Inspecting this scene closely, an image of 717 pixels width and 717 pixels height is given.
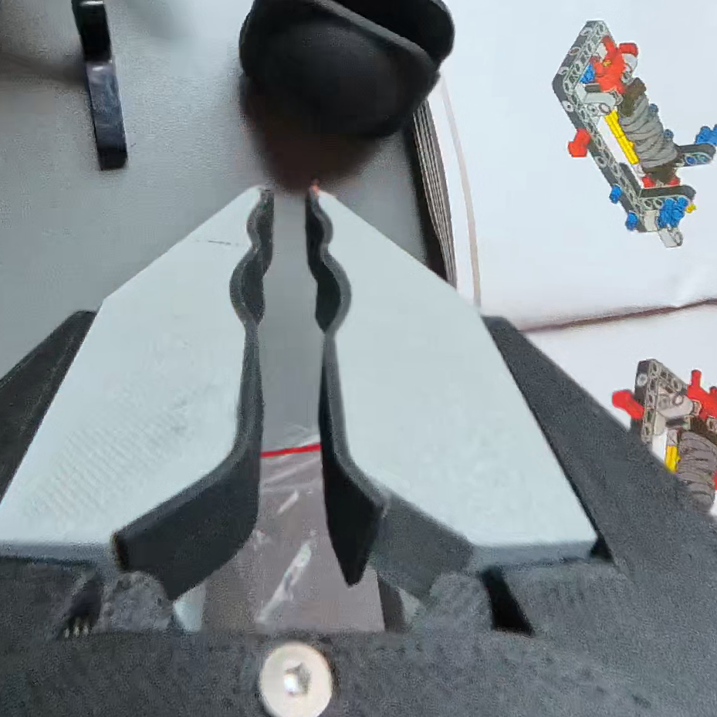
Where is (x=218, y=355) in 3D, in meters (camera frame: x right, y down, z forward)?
(-0.020, -0.002, 0.088)

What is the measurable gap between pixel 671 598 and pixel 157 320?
0.07 m

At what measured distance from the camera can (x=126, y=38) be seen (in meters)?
0.16

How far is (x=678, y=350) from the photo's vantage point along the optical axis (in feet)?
0.72

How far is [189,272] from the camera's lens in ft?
0.33

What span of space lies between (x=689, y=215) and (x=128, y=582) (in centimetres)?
21.0

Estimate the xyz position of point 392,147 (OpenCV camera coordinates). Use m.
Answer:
(0.010, -0.068, 0.189)

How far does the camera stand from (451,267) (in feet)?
0.60

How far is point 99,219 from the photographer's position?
0.542 ft

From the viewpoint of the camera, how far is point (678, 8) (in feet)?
0.68

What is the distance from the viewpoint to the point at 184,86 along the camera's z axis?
168 mm

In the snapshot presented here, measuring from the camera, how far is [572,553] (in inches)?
2.80

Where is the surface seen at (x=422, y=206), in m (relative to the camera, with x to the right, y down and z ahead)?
(0.019, -0.050, 0.194)

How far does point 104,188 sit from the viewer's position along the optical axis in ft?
0.54
